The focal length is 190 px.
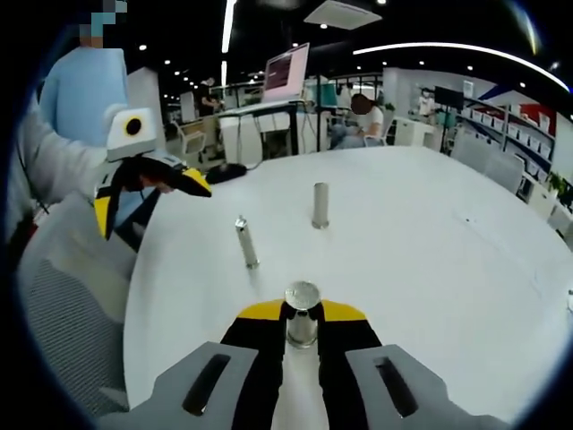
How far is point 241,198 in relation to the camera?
362 millimetres

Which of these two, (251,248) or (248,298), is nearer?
(248,298)

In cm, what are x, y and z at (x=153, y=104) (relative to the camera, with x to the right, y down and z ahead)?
(-349.4, -279.2, 299.8)

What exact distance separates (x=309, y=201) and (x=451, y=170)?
61.5cm

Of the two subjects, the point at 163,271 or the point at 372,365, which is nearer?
the point at 372,365

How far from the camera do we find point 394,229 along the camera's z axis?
0.266m

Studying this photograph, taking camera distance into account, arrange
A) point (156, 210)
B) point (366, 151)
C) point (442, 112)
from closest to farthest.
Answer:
point (156, 210)
point (366, 151)
point (442, 112)

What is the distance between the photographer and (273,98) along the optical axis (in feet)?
2.282

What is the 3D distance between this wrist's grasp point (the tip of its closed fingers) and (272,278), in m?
0.086

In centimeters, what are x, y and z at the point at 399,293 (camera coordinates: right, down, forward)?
(11.4, 8.3, 17.5)

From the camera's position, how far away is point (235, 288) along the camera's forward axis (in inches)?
7.61

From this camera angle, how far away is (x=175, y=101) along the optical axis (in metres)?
3.545

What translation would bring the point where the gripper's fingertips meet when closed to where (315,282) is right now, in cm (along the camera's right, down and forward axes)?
(1.7, 0.9, 7.3)

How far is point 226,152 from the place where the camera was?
1.822 metres

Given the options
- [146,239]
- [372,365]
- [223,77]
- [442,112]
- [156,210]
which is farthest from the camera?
[223,77]

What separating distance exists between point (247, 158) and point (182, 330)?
189.3 cm

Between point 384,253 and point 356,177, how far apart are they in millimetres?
246

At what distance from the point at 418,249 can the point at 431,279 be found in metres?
0.056

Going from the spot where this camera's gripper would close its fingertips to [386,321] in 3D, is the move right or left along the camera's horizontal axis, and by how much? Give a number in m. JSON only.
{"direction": "right", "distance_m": 0.084}

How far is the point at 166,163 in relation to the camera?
19.6 centimetres

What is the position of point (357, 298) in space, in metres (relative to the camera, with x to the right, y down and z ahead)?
(0.064, 0.084, 0.177)

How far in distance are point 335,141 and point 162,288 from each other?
215.4 cm

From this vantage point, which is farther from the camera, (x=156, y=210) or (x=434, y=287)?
(x=156, y=210)

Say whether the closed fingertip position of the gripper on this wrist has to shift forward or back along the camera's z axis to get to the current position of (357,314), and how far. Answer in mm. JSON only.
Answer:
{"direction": "back", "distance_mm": 40}

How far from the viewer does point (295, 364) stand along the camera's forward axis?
12.5 cm

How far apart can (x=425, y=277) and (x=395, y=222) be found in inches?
4.53

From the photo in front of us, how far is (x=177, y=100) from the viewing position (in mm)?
3564
